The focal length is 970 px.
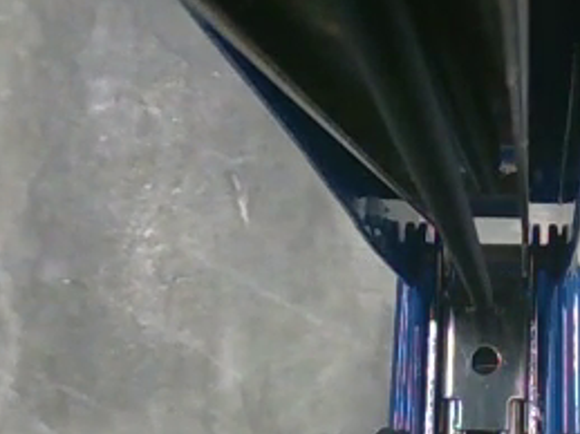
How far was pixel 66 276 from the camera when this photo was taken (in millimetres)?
197

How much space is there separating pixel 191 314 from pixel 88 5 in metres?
0.065

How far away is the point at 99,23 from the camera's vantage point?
20.8cm

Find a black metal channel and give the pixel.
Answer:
(504, 321)

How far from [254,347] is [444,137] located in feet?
0.340

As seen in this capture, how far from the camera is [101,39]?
0.207 m

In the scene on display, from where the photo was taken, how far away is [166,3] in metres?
0.207

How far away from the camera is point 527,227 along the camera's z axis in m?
0.115

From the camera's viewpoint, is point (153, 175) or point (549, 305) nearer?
point (549, 305)

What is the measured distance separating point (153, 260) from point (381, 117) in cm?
11.6

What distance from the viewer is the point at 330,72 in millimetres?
79

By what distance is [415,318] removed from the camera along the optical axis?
0.454 feet

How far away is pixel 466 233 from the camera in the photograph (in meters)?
0.106

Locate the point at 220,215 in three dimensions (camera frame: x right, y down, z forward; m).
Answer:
(-0.012, 0.000, 0.194)

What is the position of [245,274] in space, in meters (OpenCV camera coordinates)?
(-0.008, 0.011, 0.190)
